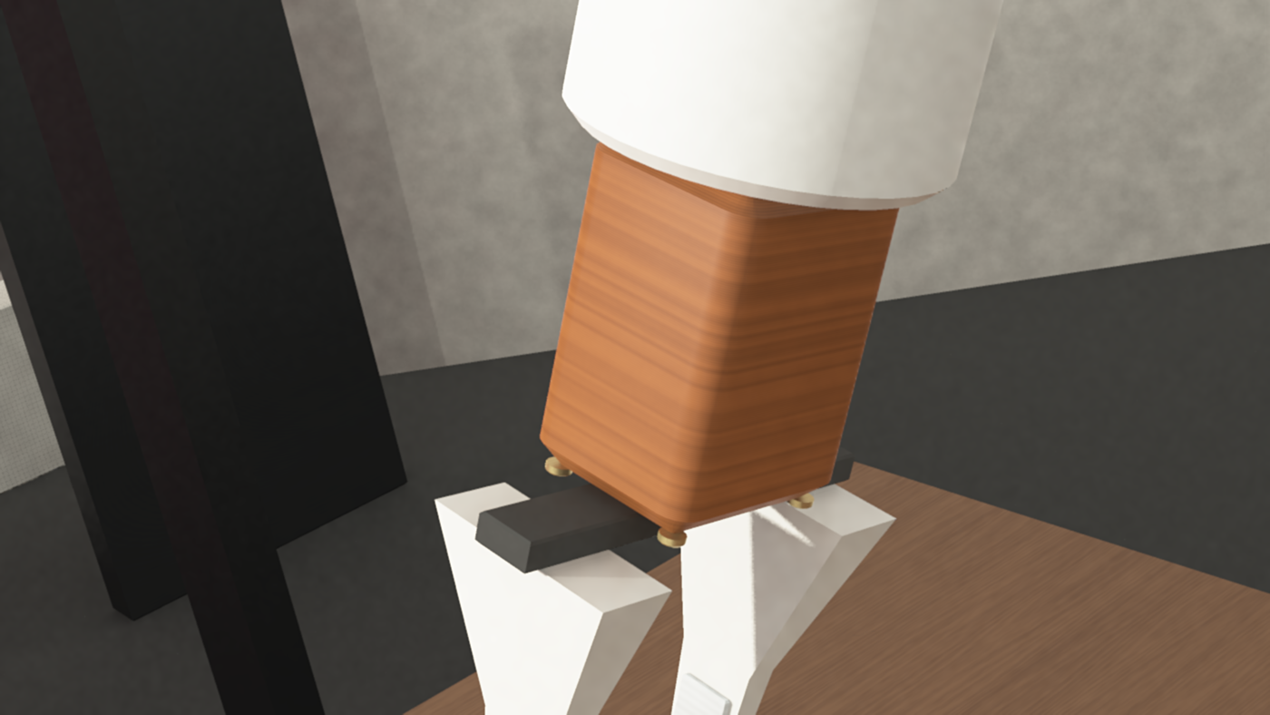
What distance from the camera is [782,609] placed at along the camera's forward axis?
1.245 feet

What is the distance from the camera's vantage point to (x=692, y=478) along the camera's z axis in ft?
1.09

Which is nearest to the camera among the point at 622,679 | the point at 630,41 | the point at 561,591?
the point at 630,41

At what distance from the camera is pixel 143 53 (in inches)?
109.84

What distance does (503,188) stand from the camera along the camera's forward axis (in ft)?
11.47

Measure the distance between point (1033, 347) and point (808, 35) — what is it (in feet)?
9.81

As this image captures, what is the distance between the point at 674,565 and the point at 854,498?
2.263ft

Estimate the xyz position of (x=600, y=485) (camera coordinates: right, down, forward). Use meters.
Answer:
(-0.006, 0.022, 0.350)

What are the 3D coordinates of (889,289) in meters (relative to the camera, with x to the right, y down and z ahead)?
(0.444, -0.118, 3.518)

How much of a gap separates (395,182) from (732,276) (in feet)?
10.60

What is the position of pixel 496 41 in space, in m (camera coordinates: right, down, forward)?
(-0.233, -0.532, 3.393)

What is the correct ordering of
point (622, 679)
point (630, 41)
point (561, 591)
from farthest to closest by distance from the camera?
point (622, 679)
point (561, 591)
point (630, 41)

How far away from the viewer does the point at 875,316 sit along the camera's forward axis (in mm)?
3469

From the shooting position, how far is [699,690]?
39.5 cm

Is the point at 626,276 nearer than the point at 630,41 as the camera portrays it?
No

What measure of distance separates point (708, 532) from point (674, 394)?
0.220ft

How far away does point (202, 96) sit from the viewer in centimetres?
285.8

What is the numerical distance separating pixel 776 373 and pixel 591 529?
0.132ft

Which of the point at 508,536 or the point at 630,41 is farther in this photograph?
the point at 508,536

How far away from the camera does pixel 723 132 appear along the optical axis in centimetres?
30.4

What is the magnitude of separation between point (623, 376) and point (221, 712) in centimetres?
242.9

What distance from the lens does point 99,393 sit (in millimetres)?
2843
